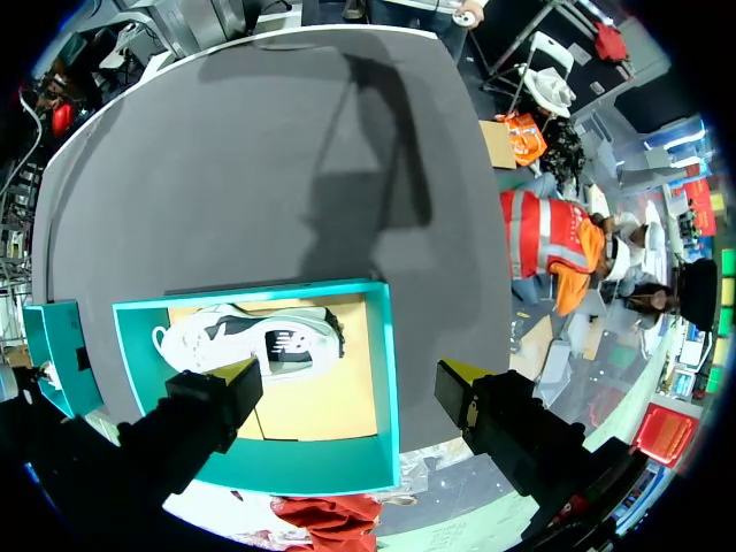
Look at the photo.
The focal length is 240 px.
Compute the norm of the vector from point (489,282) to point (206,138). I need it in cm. It's about 60.2 centimeters.
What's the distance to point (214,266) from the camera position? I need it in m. Roughly 0.351 meters from the viewpoint.
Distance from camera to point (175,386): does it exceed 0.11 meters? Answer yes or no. no
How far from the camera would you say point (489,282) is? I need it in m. That's 0.405 meters.
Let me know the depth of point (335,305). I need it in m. Roughly 0.368 meters from the viewpoint.
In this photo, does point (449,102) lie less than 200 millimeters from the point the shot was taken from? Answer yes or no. no
